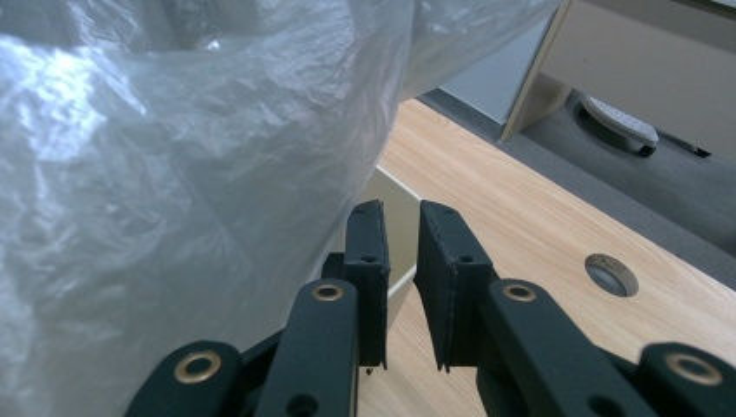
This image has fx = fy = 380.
(1) From the point at (630,98), how far is the point at (426,350), in centimeters? A rough figure will do.
Solution: 133
(2) Depth of the point at (440,296) from the viewer, in centimeters? A rough figure will do.
Solution: 8
(3) Say the depth of the point at (469,362). Answer in centimeters. A rough figure will do.
Solution: 8
